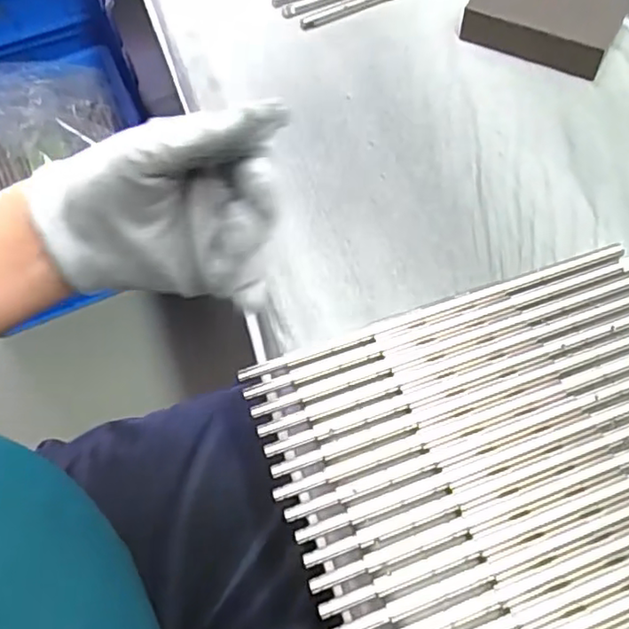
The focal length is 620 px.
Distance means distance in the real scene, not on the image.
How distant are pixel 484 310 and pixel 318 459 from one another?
11.2cm

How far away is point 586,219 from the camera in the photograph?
0.343m

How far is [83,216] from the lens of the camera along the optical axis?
0.893 feet

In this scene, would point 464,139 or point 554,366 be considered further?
point 464,139

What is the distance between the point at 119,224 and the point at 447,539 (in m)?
0.193

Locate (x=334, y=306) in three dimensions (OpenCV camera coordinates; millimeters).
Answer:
(11, -4, 324)

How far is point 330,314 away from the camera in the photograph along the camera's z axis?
321 millimetres

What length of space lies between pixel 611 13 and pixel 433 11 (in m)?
0.123

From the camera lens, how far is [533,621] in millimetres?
241

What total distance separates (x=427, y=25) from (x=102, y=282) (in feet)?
0.981

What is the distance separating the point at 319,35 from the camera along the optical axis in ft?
1.445

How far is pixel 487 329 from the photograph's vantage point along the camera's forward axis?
0.999 feet

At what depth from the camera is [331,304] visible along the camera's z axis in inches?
12.78

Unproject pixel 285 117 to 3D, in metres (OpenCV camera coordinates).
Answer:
(-0.011, -0.076, 0.238)

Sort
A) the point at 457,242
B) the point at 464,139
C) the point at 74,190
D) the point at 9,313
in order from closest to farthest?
the point at 74,190 → the point at 9,313 → the point at 457,242 → the point at 464,139

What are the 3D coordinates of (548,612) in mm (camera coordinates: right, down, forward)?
(92, 117, 242)

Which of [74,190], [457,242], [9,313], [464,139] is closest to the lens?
[74,190]

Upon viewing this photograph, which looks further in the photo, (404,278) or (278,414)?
(404,278)

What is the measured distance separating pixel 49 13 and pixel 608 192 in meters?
1.105

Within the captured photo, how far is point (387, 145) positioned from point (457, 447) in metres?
0.197

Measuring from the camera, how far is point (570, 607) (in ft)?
0.796

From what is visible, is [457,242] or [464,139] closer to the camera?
[457,242]

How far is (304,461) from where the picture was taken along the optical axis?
281 millimetres
